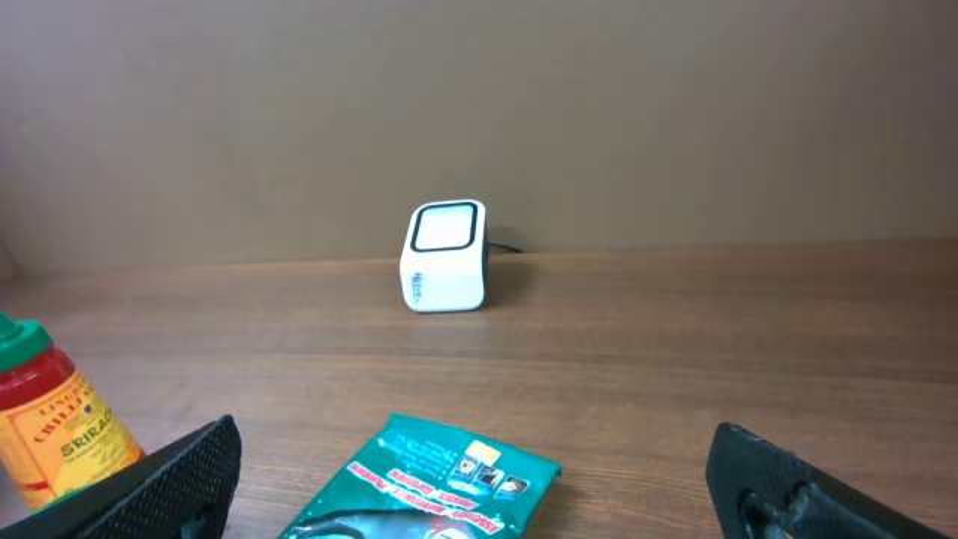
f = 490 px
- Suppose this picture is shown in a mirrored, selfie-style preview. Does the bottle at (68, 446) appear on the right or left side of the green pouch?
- Right
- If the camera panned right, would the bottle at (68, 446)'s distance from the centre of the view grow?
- Yes
